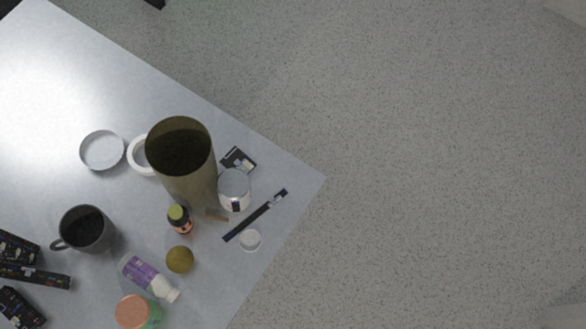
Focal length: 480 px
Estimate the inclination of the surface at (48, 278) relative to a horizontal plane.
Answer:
0°
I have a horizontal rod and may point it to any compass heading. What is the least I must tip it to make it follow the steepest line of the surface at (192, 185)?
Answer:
90°
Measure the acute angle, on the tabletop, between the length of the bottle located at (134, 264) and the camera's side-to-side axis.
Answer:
33°
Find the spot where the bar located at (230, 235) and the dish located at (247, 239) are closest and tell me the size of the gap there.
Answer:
0.7 cm
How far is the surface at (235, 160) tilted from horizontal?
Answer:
0°
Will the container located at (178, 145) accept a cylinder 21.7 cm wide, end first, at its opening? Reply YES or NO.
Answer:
NO
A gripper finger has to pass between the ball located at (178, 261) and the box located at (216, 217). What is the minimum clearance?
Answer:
8.3 cm
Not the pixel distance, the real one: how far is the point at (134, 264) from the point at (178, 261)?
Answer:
9.4 cm
